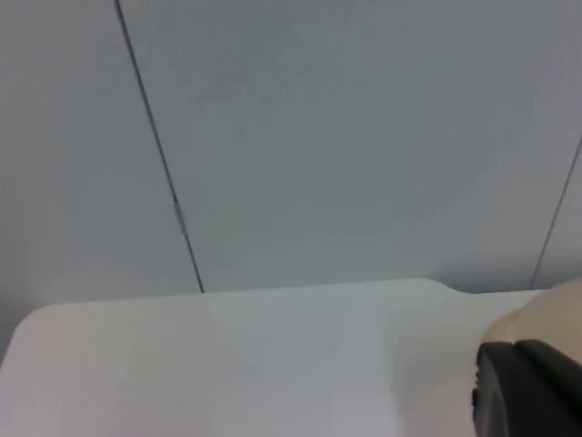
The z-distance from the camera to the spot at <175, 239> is 61.2 cm.
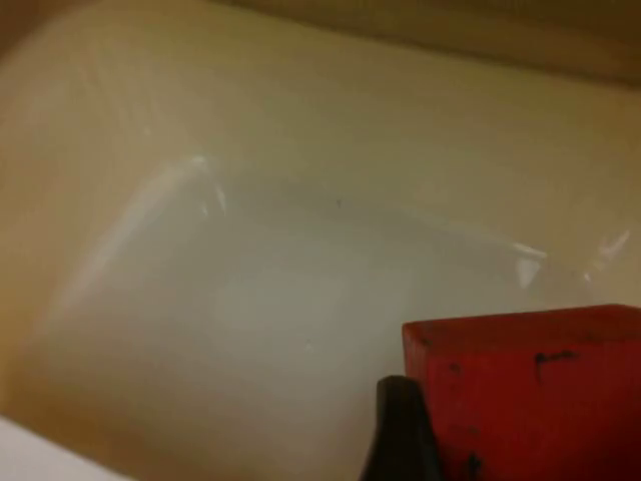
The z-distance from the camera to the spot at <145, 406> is 31.6 cm.
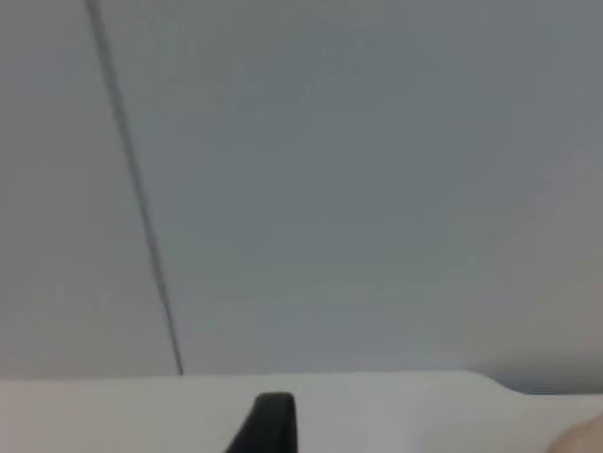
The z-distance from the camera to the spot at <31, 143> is 51.6 cm.
